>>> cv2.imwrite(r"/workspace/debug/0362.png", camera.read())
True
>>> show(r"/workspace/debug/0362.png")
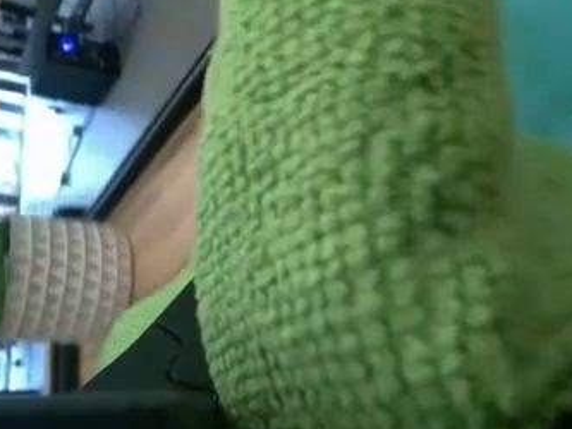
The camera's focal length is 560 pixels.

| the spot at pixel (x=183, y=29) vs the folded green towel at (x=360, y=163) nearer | the folded green towel at (x=360, y=163) |
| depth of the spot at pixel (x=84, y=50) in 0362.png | 3.23 metres |
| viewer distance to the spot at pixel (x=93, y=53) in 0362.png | 3.25 metres |
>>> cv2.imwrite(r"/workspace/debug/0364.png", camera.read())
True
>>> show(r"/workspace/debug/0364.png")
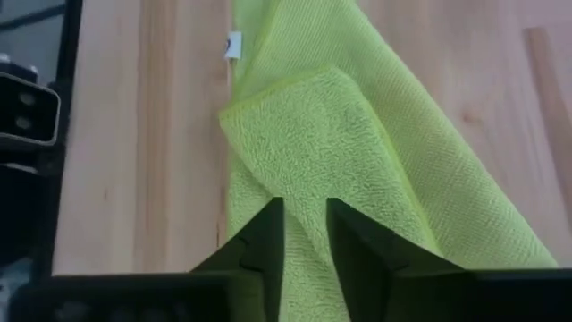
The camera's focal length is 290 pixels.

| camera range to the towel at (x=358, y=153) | 0.17 metres |
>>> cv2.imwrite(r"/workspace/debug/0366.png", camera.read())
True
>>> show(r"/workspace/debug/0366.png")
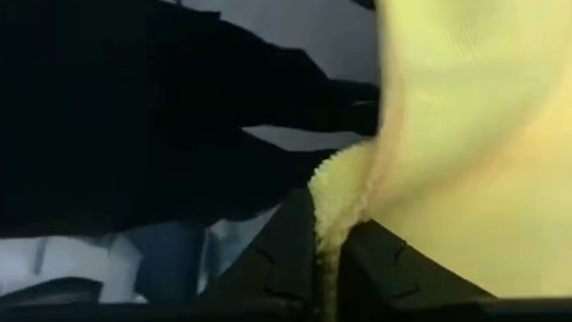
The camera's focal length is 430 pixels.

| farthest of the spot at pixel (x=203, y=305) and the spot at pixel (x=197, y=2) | the spot at pixel (x=197, y=2) |
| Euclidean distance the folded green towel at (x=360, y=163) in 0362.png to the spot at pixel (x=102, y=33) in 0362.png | 4.01 metres |
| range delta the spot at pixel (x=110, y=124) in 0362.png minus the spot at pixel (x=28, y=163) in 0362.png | -0.96 metres |
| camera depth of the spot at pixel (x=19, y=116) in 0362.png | 4.37 metres |
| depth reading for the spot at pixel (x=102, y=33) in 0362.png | 3.65 metres |
